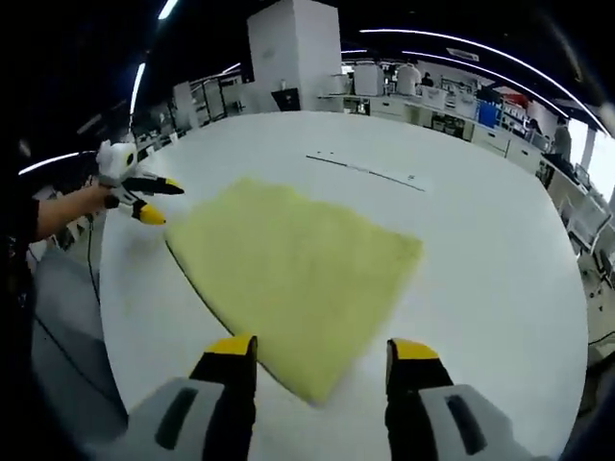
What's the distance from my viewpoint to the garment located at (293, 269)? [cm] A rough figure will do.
Looks like 23 cm.

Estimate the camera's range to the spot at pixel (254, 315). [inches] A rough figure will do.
7 in or so.

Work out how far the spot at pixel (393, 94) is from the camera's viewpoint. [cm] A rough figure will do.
Estimated at 196 cm.

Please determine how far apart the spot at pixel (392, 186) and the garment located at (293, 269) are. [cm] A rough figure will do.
Roughly 24 cm in a straight line.

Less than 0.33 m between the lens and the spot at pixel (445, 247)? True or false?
true

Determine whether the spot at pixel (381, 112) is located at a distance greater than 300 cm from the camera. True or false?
false

